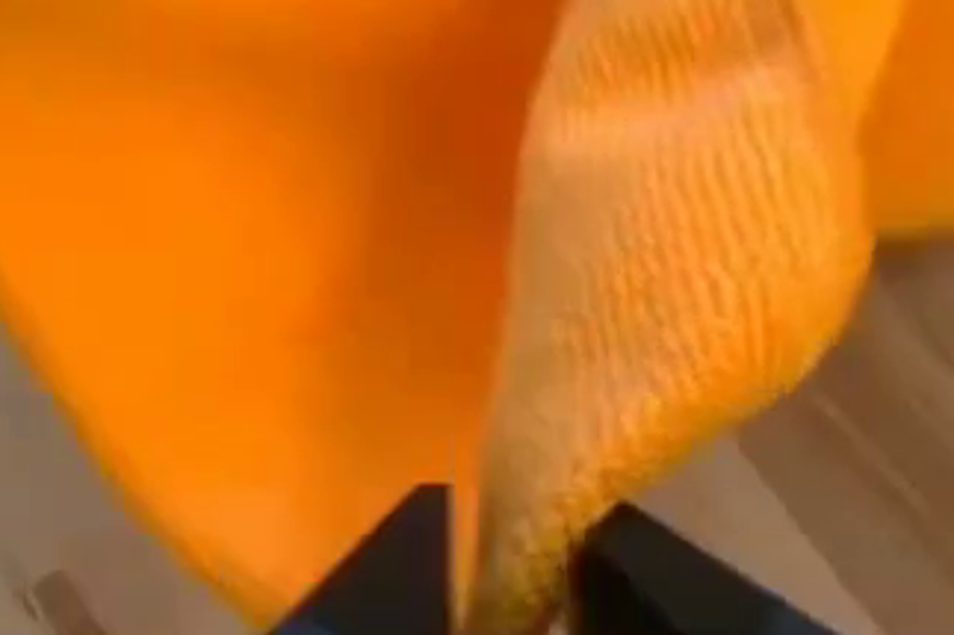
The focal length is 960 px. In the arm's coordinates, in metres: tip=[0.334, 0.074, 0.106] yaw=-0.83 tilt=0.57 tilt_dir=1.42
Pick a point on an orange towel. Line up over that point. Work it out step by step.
Orange towel: pixel (515, 577)
Where the gripper would land: (509, 523)
Error right in the image ≈ 0.007 m
Error up in the image ≈ -0.003 m
Image right, in the arm's axes = (cos(yaw), sin(yaw)) = (cos(-0.83), sin(-0.83)) = (0.675, -0.738)
Image up, in the arm's axes = (-sin(yaw), cos(yaw)) = (0.738, 0.675)
Move = error right * image right + error up * image up = 0.007 * (0.675, -0.738) + (-0.003) * (0.738, 0.675) = (0.003, -0.007) m
Goal = tip + move = (0.334, 0.074) + (0.003, -0.007) = (0.337, 0.067) m
Distance to move = sqrt(0.003^2 + (-0.007)^2) = 0.008 m
Already lined up (within 0.02 m)? 0.008 < 0.02, so yes
